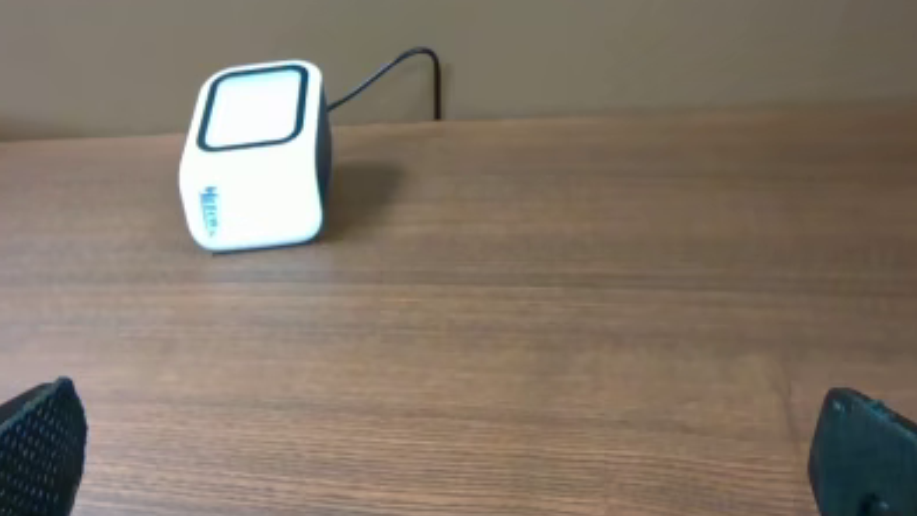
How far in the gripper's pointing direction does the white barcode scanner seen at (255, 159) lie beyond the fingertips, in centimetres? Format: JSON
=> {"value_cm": 36.2}
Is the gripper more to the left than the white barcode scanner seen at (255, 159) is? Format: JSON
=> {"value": false}
